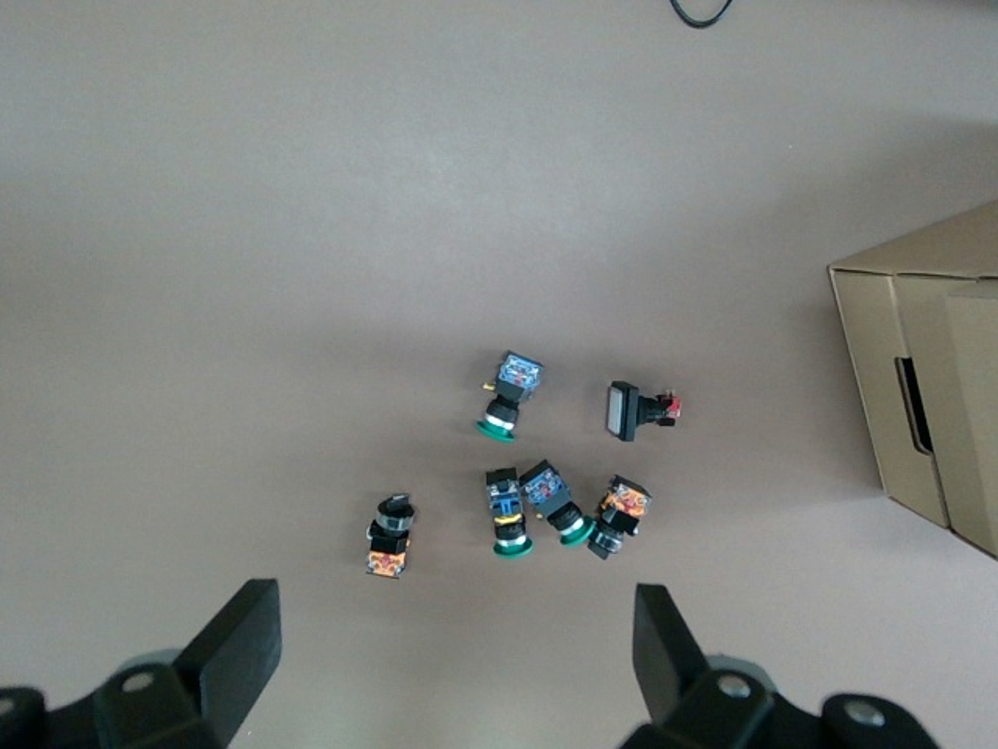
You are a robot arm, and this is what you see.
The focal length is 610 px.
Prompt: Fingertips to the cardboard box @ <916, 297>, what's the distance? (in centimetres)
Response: The gap is 44.5 cm.

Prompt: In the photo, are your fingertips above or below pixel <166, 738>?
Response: The fingertips appear above pixel <166, 738> in the photo.

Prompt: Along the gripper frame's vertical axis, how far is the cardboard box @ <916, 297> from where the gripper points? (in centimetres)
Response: It's 8.6 cm up in the gripper's frame.

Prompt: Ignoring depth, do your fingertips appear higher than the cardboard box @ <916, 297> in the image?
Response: No.

